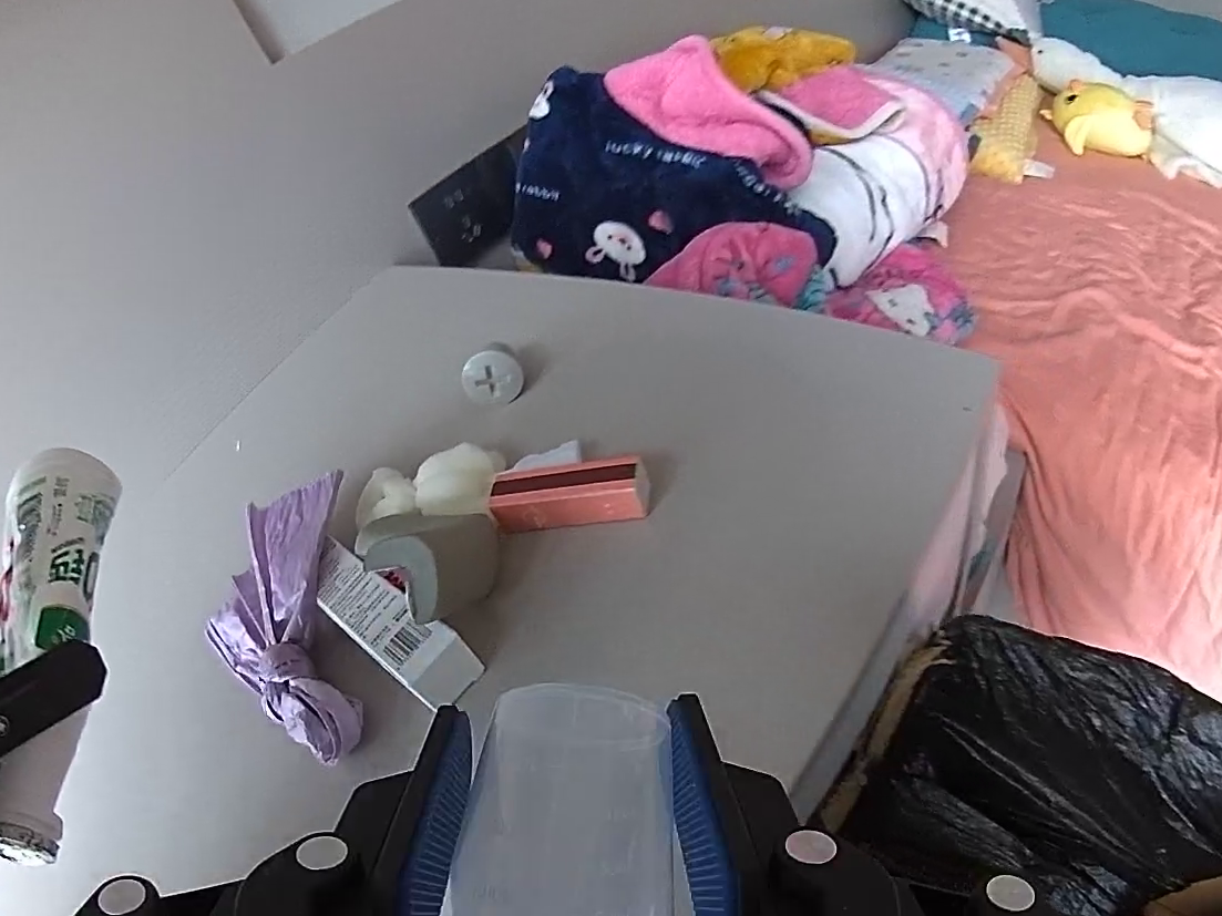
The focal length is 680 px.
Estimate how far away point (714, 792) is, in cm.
9.0
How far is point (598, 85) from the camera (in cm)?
47.3
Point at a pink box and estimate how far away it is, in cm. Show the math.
Position in the image: (573, 495)
Edges: (489, 504), (649, 485)
Size in the image = √((649 − 489)² + (504 − 485)²) = 161 px
True size ≈ 6.8 cm
Distance = focal length × true size ÷ size in the image = 680 × 6.8 ÷ 161 = 28.7 cm
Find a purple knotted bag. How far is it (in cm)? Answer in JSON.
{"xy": [285, 606], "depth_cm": 28.3}
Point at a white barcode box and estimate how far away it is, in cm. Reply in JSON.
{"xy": [402, 634], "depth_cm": 25.1}
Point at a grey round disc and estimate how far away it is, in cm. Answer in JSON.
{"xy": [492, 376], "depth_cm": 34.7}
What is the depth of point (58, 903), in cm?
26.1
